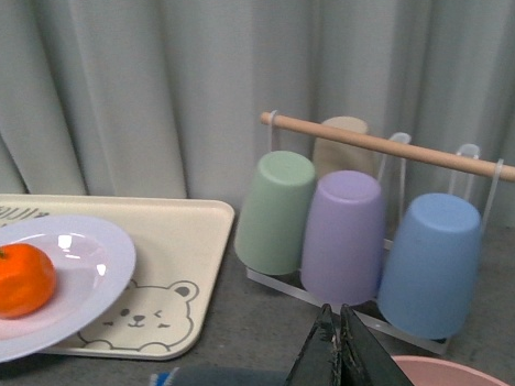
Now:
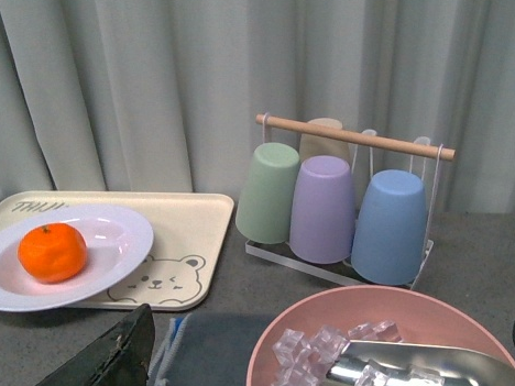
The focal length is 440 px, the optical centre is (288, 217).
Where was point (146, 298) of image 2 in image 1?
[125, 340]
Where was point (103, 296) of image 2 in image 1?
[73, 338]
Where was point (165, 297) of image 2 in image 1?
[148, 339]
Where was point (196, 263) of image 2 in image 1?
[187, 292]
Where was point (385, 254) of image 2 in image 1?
[425, 303]
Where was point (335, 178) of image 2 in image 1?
[361, 204]
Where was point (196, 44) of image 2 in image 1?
[188, 23]
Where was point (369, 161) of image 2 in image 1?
[399, 170]
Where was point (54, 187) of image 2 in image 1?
[26, 189]
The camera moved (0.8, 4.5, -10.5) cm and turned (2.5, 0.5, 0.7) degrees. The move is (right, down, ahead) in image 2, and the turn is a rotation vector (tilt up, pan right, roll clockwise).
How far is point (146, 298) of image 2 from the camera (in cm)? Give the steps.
Same point in image 1: (125, 340)
Lens distortion: small
With the camera's turn undone = (125, 340) rotated by (-2.5, -0.5, -0.7) degrees = (120, 363)
Shift in y = 363 - 298 = 65 px
Pixels from centre = 363 - 217 = 146 px
Depth = (focal length · move down - pixels from centre · move ahead) / shift = (440 · 4.5 - 146 · (-10.5)) / 65 = (1980 - (-1533)) / 65 = 3513 / 65 = 54.0 cm
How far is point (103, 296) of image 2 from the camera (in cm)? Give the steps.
Same point in image 1: (73, 338)
Lens distortion: small
With the camera's turn undone = (73, 338) rotated by (-2.5, -0.5, -0.7) degrees = (67, 362)
Shift in y = 362 - 296 = 66 px
Pixels from centre = 362 - 217 = 145 px
Depth = (focal length · move down - pixels from centre · move ahead) / shift = (440 · 4.5 - 145 · (-10.5)) / 66 = (1980 - (-1522.5)) / 66 = 3502.5 / 66 = 53.1 cm
